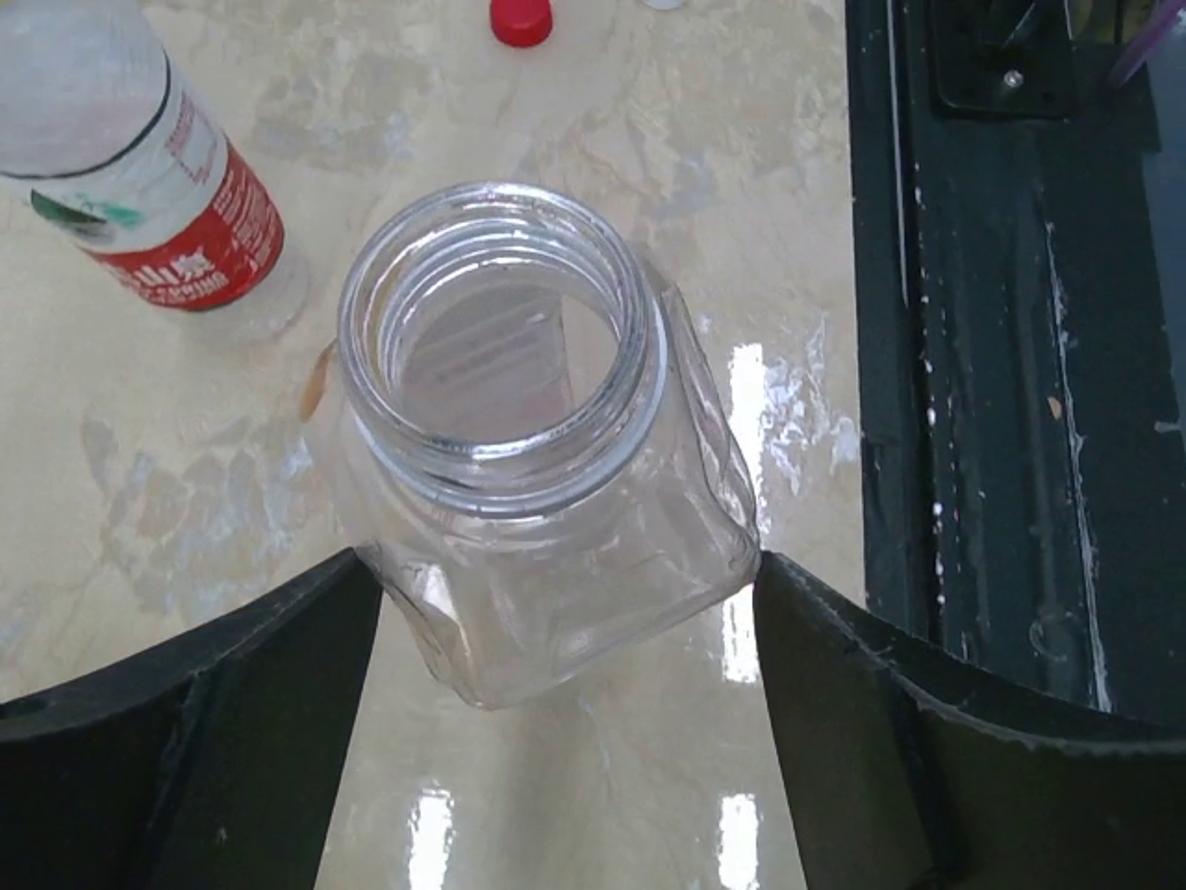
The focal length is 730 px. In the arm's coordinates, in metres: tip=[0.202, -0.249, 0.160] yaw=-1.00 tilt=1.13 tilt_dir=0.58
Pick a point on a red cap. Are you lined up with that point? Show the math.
Red cap: at (521, 28)
Going straight down, the gripper lands at: (584, 615)
Gap right in the image ≈ -0.033 m
Gap up in the image ≈ 0.287 m
Image right, in the arm's axes = (cos(yaw), sin(yaw)) = (cos(-1.00), sin(-1.00)) = (0.540, -0.841)
Image up, in the arm's axes = (-sin(yaw), cos(yaw)) = (0.841, 0.540)
Move = gap right · image right + gap up · image up = -0.033 · (0.540, -0.841) + 0.287 · (0.841, 0.540) = (0.224, 0.183) m
Target = tip + move = (0.202, -0.249) + (0.224, 0.183) = (0.426, -0.066) m
Length of the move = √(0.224² + 0.183²) = 0.289 m
Lined up (within 0.02 m)? 0.289 ≥ 0.02, so no
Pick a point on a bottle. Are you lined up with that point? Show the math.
Bottle: at (117, 156)
Going straight down, the gripper lands at: (584, 615)
Gap right in the image ≈ -0.129 m
Gap up in the image ≈ 0.118 m
Image right, in the arm's axes = (cos(yaw), sin(yaw)) = (cos(-1.00), sin(-1.00)) = (0.540, -0.841)
Image up, in the arm's axes = (-sin(yaw), cos(yaw)) = (0.841, 0.540)
Move = gap right · image right + gap up · image up = -0.129 · (0.540, -0.841) + 0.118 · (0.841, 0.540) = (0.030, 0.172) m
Target = tip + move = (0.202, -0.249) + (0.030, 0.172) = (0.232, -0.077) m
Length of the move = √(0.030² + 0.172²) = 0.175 m
Lined up (within 0.02 m)? 0.175 ≥ 0.02, so no
